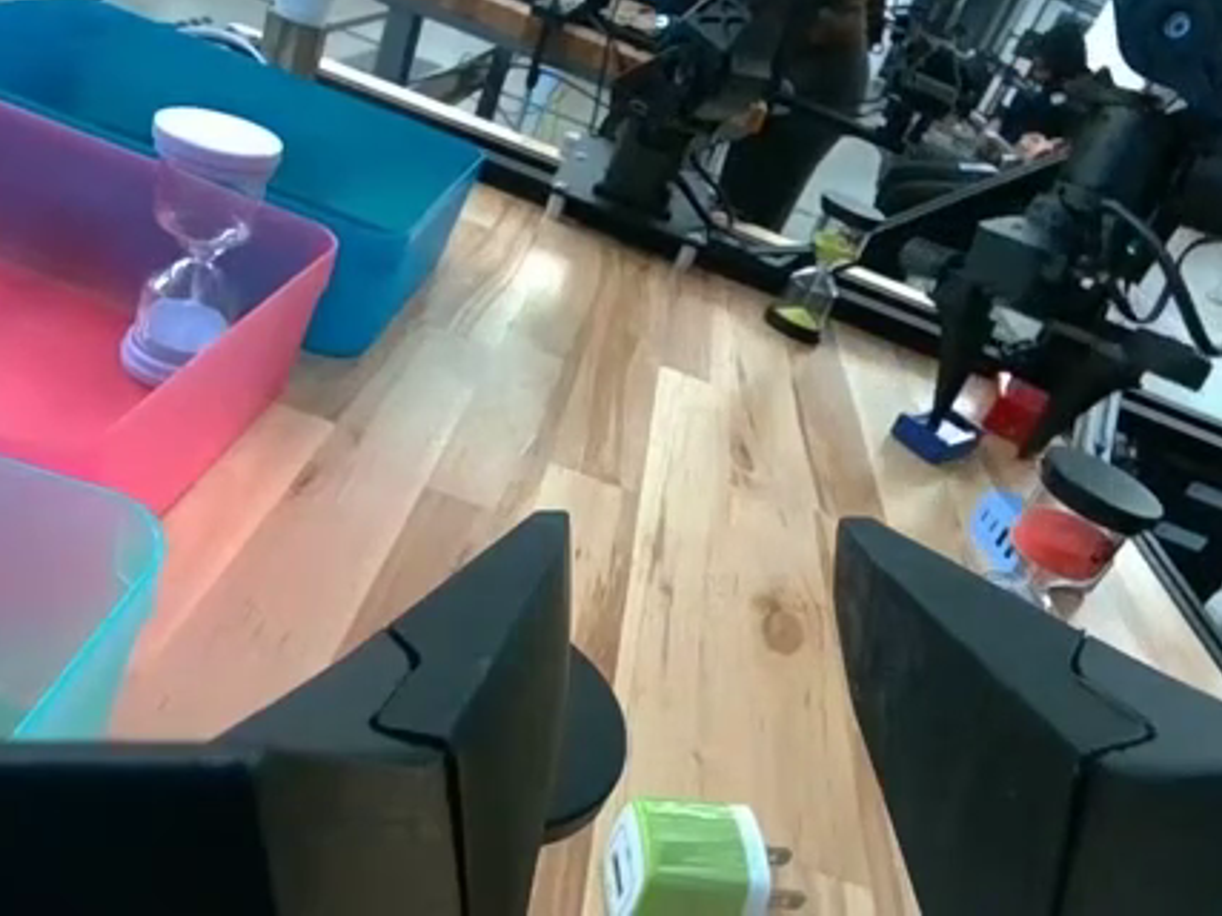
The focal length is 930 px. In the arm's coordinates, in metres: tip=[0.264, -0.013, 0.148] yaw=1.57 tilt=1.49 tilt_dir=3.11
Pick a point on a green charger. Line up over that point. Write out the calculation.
Green charger: at (679, 857)
Going straight down, the gripper lands: below the image
Gap right in the image ~ 0.058 m
Gap up in the image ~ 0.077 m
Image right, in the arm's axes = (cos(yaw), sin(yaw)) = (cos(1.57), sin(1.57)) = (0.001, 1.000)
Image up, in the arm's axes = (-sin(yaw), cos(yaw)) = (-1.000, 0.001)
Move = gap right * image right + gap up * image up = 0.058 * (0.001, 1.000) + 0.077 * (-1.000, 0.001) = (-0.077, 0.058) m
New position = tip + move = (0.264, -0.013) + (-0.077, 0.058) = (0.187, 0.045) m
Length of the move = sqrt((-0.077)**2 + 0.058**2) = 0.096 m
Already lined up (within 0.02 m)? 0.096 >= 0.02, so no
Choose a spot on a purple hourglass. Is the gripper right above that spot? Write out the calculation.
Purple hourglass: at (198, 227)
Going straight down, the gripper lands: below the image
Gap right in the image ~ -0.149 m
Gap up in the image ~ 0.253 m
Image right, in the arm's axes = (cos(yaw), sin(yaw)) = (cos(1.57), sin(1.57)) = (0.001, 1.000)
Image up, in the arm's axes = (-sin(yaw), cos(yaw)) = (-1.000, 0.001)
Move = gap right * image right + gap up * image up = -0.149 * (0.001, 1.000) + 0.253 * (-1.000, 0.001) = (-0.253, -0.149) m
New position = tip + move = (0.264, -0.013) + (-0.253, -0.149) = (0.011, -0.162) m
Length of the move = sqrt((-0.253)**2 + (-0.149)**2) = 0.294 m
Lined up (within 0.02 m)? 0.294 >= 0.02, so no
